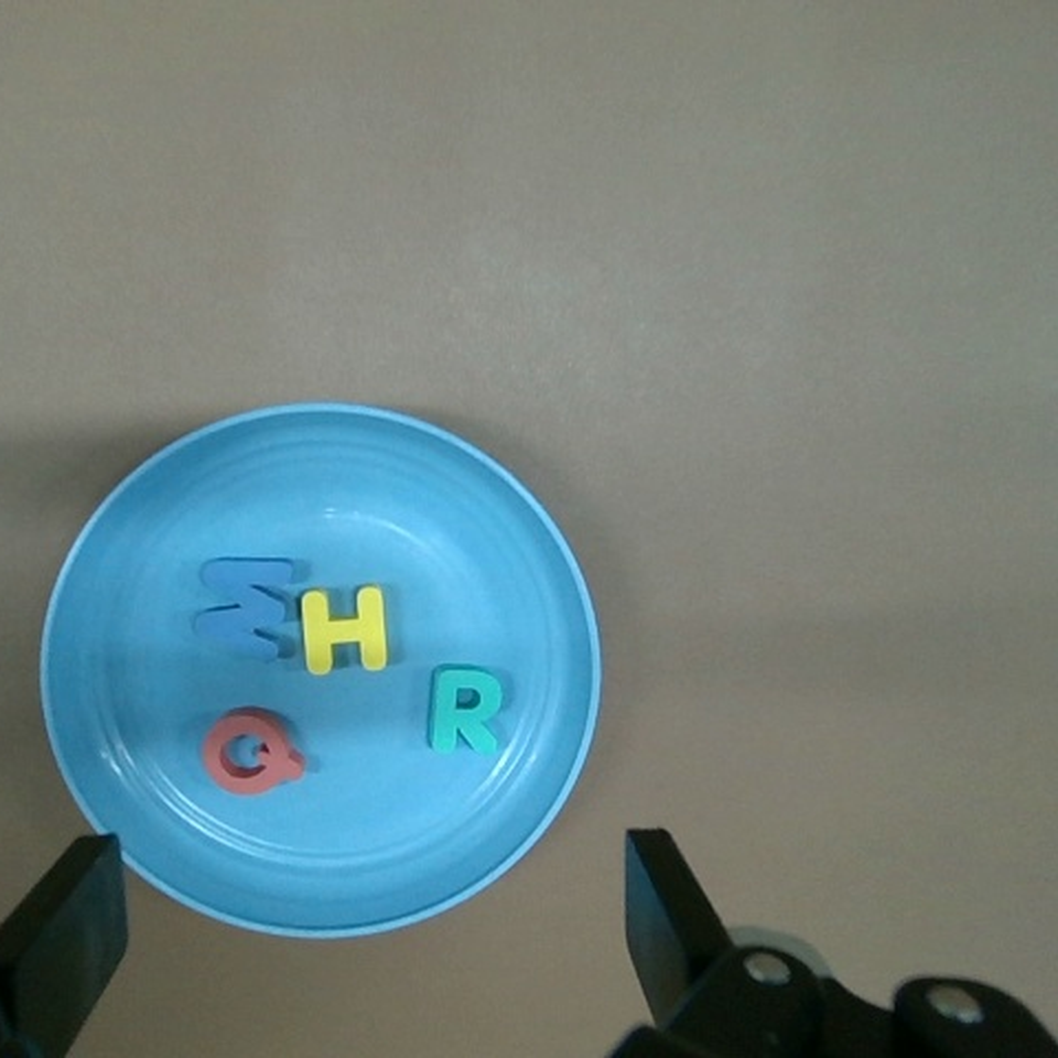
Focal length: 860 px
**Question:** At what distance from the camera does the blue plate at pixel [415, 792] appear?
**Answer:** roughly 0.329 meters

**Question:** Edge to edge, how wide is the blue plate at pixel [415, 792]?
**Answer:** roughly 0.195 meters

